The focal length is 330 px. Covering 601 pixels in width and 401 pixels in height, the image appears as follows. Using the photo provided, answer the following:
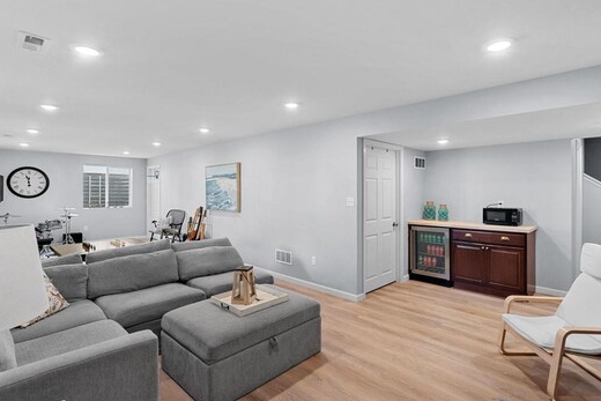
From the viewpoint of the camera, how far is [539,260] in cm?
432

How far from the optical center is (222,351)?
220 centimetres

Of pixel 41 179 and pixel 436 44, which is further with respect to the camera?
pixel 41 179

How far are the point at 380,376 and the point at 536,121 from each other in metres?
2.75

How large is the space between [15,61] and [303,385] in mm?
3146

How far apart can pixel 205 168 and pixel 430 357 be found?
545 cm

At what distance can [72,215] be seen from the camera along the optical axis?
7501 millimetres

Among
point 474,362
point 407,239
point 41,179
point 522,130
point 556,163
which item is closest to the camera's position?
point 474,362

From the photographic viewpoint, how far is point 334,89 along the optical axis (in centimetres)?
309

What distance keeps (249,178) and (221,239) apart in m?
1.67

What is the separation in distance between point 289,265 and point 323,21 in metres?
3.78

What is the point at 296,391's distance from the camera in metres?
2.37

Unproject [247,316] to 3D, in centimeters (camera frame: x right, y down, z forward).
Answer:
(-38, 85, 252)

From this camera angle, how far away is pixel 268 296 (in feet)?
9.23

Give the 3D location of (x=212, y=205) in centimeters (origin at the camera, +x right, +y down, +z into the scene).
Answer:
(-172, 8, 664)

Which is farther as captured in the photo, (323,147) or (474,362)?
(323,147)

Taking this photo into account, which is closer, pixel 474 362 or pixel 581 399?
pixel 581 399

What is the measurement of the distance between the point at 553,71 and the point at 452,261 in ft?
9.36

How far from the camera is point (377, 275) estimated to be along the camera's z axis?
181 inches

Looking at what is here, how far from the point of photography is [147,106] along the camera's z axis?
3.80 meters

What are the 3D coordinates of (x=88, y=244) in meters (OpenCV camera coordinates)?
(-3.69, 0.75, 6.04)

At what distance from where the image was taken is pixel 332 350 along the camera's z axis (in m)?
2.93

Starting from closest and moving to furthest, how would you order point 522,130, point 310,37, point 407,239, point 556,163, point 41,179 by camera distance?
point 310,37 → point 522,130 → point 556,163 → point 407,239 → point 41,179
